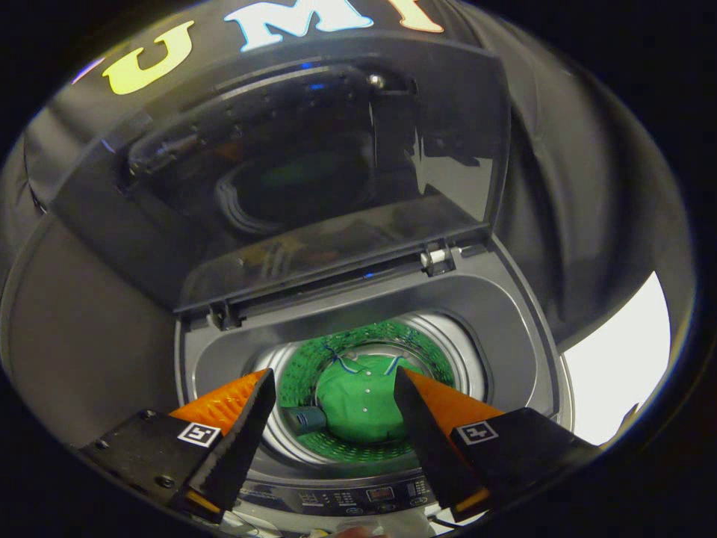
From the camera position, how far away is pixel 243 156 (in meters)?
0.13

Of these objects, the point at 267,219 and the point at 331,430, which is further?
the point at 331,430

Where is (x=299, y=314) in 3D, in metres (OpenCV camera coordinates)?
(-0.056, 0.050, 0.223)

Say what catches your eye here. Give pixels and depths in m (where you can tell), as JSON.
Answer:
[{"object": "grey top-loading washing machine", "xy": [511, 314], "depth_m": 0.191}, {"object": "steel drum", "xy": [452, 352]}, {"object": "control panel", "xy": [370, 497]}, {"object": "green garment", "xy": [362, 403]}]

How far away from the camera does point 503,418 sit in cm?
6.8

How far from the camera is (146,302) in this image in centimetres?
19.5

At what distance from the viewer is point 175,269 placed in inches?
7.36

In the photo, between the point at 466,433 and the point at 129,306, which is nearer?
the point at 466,433

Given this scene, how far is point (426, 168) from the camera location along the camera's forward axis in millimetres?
166

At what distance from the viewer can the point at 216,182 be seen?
13.6 centimetres

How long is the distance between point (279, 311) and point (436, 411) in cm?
18.1

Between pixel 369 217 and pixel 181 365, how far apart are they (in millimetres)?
259

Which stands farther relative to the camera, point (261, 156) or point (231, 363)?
point (231, 363)

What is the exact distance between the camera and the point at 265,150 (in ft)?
0.42

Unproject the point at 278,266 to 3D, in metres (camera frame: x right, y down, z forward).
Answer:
(-0.074, -0.003, 0.220)

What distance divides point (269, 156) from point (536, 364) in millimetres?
271

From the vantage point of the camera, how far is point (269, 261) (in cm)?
21.3

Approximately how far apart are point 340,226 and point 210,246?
0.11 m
